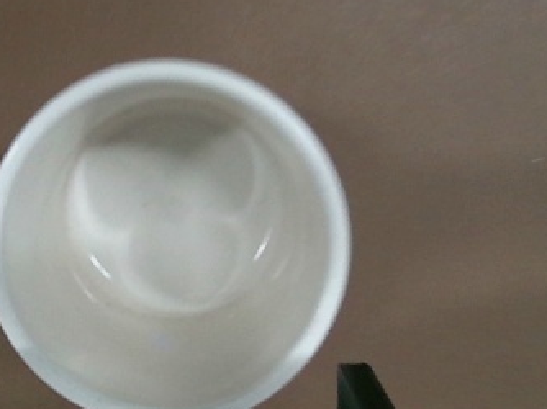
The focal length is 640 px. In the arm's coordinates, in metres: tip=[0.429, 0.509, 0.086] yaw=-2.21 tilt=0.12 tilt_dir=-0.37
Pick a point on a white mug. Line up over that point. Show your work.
White mug: pixel (167, 249)
Where the gripper would land: (171, 301)
Gap right in the image ~ -0.001 m
Gap up in the image ~ 0.019 m
Image right, in the arm's axes = (cos(yaw), sin(yaw)) = (cos(-2.21), sin(-2.21)) = (-0.597, -0.803)
Image up, in the arm's axes = (-sin(yaw), cos(yaw)) = (0.803, -0.597)
Move = gap right * image right + gap up * image up = -0.001 * (-0.597, -0.803) + 0.019 * (0.803, -0.597) = (0.016, -0.011) m
Target = tip + move = (0.429, 0.509) + (0.016, -0.011) = (0.445, 0.498) m
Distance to move = sqrt(0.016**2 + (-0.011)**2) = 0.019 m
Lined up before the move (within 0.02 m)? 0.019 < 0.02, so yes
